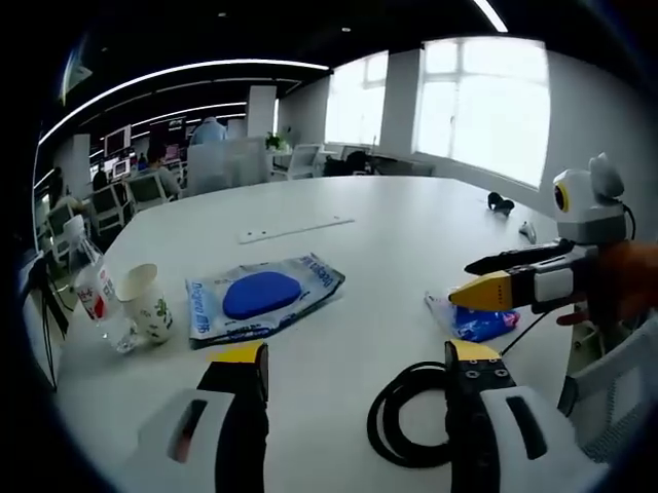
> What's the additional depth of point 534,214 compared with point 399,338?
A. 0.414 metres B. 0.106 metres C. 0.210 metres D. 0.818 metres
D.
> What's the additional depth of point 381,145 compared with point 232,185?
A. 2.067 metres B. 1.142 metres
A.
> What's the additional depth of point 364,108 compared with point 251,274?
A. 2.849 metres B. 4.826 metres C. 1.682 metres
A.
> Estimate how far point 381,145 lies from point 382,349 in the physical scene.
A. 1.647 metres B. 0.398 metres C. 3.349 metres D. 0.810 metres
C.
> How far into the scene is point 382,349, counting from the camera?
A. 0.226 metres B. 0.125 metres
A.
> Between point 399,338 and point 232,185, what's the distance?
A. 0.508 metres B. 0.240 metres C. 1.075 metres D. 2.273 metres
C.
